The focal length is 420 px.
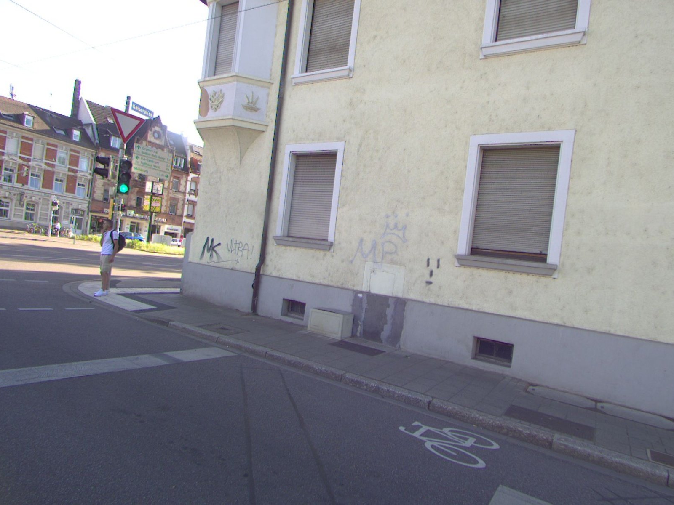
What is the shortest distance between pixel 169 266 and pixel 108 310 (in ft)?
48.8

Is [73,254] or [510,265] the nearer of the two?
[510,265]

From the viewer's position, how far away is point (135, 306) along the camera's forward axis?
901 cm

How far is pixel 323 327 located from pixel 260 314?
79.4 inches

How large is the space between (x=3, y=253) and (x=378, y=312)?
16485mm

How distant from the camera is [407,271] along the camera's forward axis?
285 inches

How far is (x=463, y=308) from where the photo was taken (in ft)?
21.7

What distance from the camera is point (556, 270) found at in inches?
230

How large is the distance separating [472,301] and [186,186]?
6747 centimetres

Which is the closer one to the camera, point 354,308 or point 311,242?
point 354,308

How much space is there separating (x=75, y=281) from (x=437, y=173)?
1032 cm

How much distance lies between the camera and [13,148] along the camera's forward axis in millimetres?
49483

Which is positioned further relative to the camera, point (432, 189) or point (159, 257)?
point (159, 257)

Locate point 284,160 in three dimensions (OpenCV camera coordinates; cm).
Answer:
(-111, -188, 900)

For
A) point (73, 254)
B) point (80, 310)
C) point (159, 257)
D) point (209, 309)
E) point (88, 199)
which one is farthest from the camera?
point (88, 199)

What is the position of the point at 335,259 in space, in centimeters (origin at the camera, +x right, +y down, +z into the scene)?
(-2, 14, 810)

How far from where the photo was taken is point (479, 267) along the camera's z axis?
6.47m

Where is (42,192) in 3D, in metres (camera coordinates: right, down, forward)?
(-35.07, -6.91, 51.67)

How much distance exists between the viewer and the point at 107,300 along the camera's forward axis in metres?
9.35

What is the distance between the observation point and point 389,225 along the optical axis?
24.6 ft

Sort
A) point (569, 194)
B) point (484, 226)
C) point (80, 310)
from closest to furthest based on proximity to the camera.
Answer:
1. point (569, 194)
2. point (484, 226)
3. point (80, 310)

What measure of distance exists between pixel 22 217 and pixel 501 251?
2323 inches

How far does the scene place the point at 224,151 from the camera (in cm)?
996
